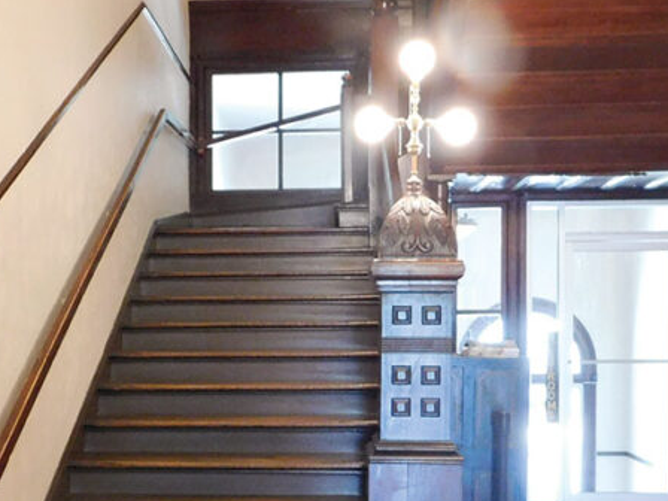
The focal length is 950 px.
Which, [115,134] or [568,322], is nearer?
[115,134]

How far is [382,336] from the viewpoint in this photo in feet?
12.9

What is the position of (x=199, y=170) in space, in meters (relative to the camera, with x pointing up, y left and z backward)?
(0.65, 1.12, -7.95)

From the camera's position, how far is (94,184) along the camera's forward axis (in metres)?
4.79

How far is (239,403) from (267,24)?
4276mm

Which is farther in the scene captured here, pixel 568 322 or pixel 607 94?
pixel 568 322

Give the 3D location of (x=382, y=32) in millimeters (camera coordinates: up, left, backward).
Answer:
(1244, -264, -5759)

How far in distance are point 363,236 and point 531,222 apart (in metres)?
2.17

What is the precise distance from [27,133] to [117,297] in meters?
1.62

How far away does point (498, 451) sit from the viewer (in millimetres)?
4811

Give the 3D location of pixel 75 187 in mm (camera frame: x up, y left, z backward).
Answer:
(293, 1205, -4410)

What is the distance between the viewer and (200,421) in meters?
4.43

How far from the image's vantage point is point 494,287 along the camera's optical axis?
783 centimetres

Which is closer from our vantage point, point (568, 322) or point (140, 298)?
point (140, 298)

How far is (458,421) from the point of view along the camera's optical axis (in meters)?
4.87

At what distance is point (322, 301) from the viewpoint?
17.9 ft

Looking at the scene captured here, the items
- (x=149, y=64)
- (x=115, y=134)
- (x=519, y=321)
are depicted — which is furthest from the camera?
(x=519, y=321)

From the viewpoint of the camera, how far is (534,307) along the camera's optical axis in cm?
778

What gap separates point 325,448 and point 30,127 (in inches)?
76.8

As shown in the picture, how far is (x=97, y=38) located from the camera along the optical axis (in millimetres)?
4951

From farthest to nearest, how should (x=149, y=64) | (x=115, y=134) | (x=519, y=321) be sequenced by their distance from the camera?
(x=519, y=321) → (x=149, y=64) → (x=115, y=134)

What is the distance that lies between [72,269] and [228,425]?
1.03 meters

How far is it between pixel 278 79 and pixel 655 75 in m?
3.24
